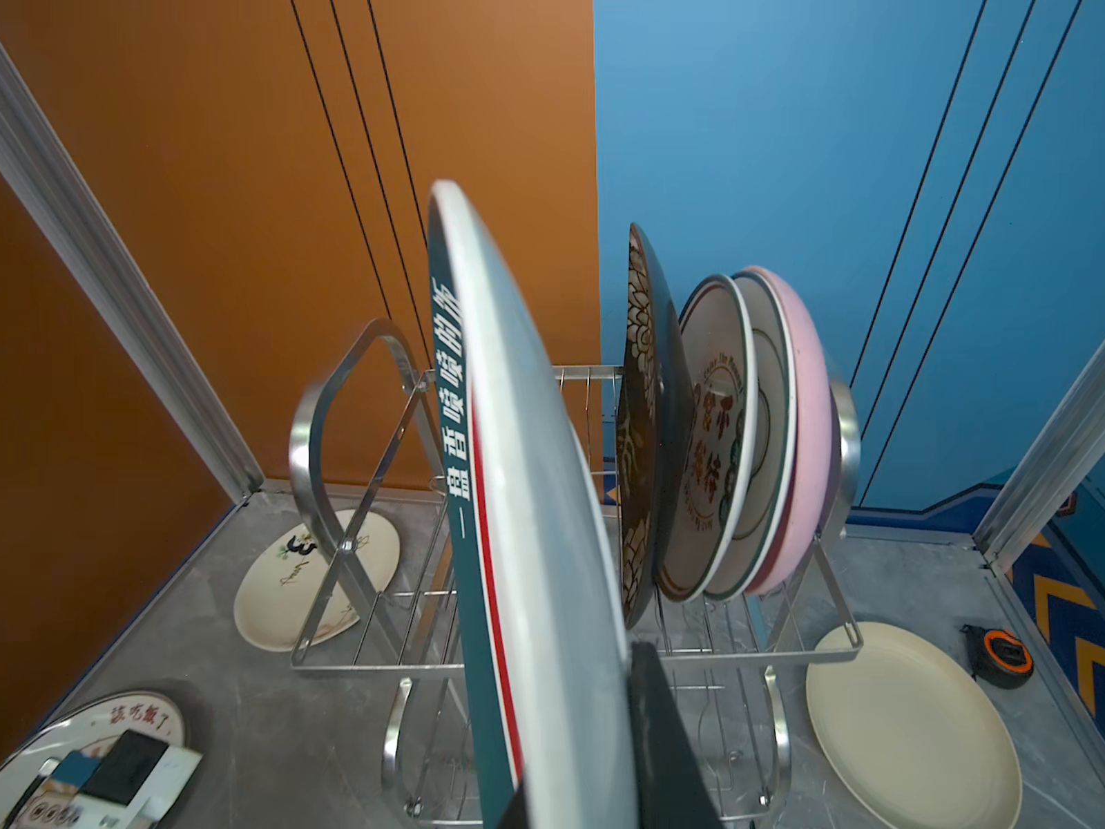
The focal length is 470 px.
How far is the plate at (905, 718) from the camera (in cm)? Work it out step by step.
Real size ≈ 18.1 cm
Opposite edges: (854, 795), (979, 687)
Size in pixels = √((979 − 854)² + (795 − 687)²) = 165 px
Depth = focal length × real size ÷ size in pixels = 470 × 18.1 ÷ 165 = 51.6 cm
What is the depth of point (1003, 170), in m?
0.443
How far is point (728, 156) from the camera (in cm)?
46.0
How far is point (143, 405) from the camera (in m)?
0.641
